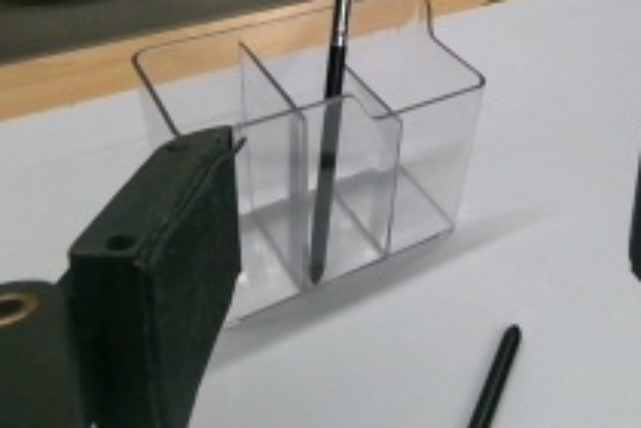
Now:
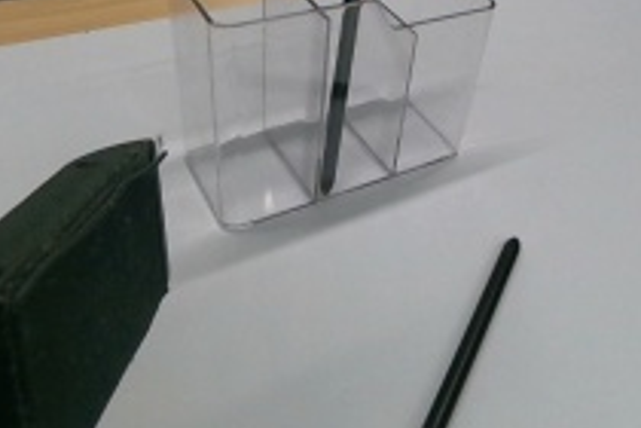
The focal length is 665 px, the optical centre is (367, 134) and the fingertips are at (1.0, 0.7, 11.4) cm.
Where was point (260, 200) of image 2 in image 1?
[248, 292]
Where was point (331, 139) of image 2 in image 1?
[319, 221]
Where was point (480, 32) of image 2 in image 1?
[471, 110]
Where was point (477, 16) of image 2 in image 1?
[467, 96]
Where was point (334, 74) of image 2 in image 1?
[319, 149]
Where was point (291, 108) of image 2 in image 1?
[276, 186]
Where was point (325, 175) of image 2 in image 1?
[314, 262]
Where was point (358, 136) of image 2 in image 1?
[350, 211]
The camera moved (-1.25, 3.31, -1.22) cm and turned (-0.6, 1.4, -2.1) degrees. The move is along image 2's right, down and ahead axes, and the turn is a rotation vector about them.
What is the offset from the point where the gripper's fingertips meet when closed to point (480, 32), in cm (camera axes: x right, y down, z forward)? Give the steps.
Match in image 1: (471, 110)
Lens distortion: small
Without the rotation = (471, 110) rotated by (0.6, -1.4, 2.1) degrees = (455, 107)
Parallax in y = 107 − 32 = 75 px
Pixels from centre = 107 − 134 = -27 px
Depth = (focal length × move down − pixels from centre × move ahead) / parallax = (665 × 3.31 − (-27) × (-1.22)) / 75 = (2201.15 − 32.94) / 75 = 2168.21 / 75 = 28.9 cm
Right of the camera = (x − centre x) × depth / focal length = (480 − 367) × 28.9 / 665 = 4.9 cm
Down from the camera = (y − centre y) × depth / focal length = (32 − 134) × 28.9 / 665 = -4.4 cm
Offset = (right, down, depth) − fingertips = (4.9, -4.4, 28.9) − (1.0, 0.7, 11.4) = (3.9, -5.1, 17.5) cm
Between the fingers? no
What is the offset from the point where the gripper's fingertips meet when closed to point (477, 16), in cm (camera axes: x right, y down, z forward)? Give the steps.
Match in image 1: (467, 96)
Lens distortion: small
Without the rotation = (467, 96) rotated by (0.6, -1.4, 2.1) degrees = (452, 93)
Parallax in y = 93 − 16 = 77 px
Pixels from centre = 93 − 134 = -41 px
Depth = (focal length × move down − pixels from centre × move ahead) / parallax = (665 × 3.31 − (-41) × (-1.22)) / 77 = (2201.15 − 50.02) / 77 = 2151.13 / 77 = 27.9 cm
Right of the camera = (x − centre x) × depth / focal length = (477 − 367) × 27.9 / 665 = 4.6 cm
Down from the camera = (y − centre y) × depth / focal length = (16 − 134) × 27.9 / 665 = -5.0 cm
Offset = (right, down, depth) − fingertips = (4.6, -5.0, 27.9) − (1.0, 0.7, 11.4) = (3.6, -5.7, 16.5) cm
Between the fingers? no
